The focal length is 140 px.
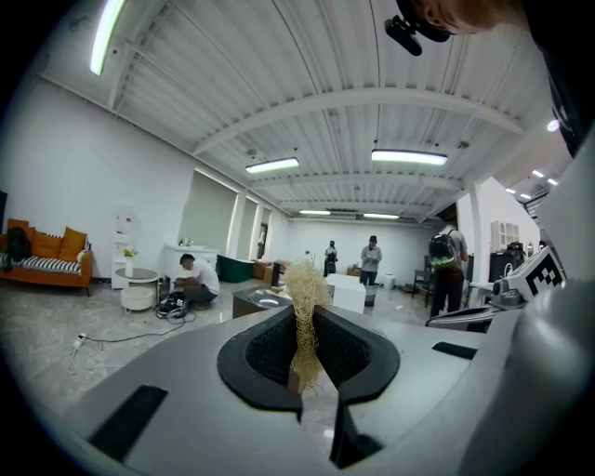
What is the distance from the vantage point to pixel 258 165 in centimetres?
249.9

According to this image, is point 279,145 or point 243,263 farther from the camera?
point 243,263

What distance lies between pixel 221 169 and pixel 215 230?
154.3cm

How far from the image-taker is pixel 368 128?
1.643m

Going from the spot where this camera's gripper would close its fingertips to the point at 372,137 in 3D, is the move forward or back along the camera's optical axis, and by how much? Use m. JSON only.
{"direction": "forward", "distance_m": 1.678}

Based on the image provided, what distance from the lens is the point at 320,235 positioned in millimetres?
5511

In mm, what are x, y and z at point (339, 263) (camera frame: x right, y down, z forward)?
(1448, 1044, 5249)

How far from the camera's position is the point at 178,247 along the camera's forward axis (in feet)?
6.944

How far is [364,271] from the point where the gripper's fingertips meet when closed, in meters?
3.572

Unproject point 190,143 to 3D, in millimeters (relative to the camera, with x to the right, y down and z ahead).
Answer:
(-2271, -1888, 2107)

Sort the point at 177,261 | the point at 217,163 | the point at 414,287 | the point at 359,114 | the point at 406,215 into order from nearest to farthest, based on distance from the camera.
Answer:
the point at 359,114
the point at 177,261
the point at 217,163
the point at 414,287
the point at 406,215

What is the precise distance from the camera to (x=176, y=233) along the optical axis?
2317 millimetres

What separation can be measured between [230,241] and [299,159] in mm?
2903

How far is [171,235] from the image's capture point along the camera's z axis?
222.0 centimetres

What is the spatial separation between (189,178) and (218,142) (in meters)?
1.138

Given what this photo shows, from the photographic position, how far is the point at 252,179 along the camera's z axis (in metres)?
3.827

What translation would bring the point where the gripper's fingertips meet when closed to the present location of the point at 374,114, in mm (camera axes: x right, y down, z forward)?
(940, -1654, 1277)

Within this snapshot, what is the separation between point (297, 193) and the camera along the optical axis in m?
4.520

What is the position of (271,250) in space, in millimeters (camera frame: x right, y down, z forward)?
(-1197, 550, 5363)

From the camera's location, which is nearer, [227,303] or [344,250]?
[227,303]

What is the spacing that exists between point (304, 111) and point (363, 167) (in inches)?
70.13

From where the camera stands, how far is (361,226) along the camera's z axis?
510.8cm

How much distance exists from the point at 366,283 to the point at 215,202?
4.390 meters

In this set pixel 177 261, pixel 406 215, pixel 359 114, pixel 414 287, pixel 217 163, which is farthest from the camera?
pixel 406 215

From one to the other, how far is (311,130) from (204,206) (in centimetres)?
288.1

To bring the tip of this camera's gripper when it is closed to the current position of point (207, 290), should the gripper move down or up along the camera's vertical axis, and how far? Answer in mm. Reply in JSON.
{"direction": "down", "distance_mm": 701}

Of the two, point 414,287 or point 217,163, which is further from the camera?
point 414,287
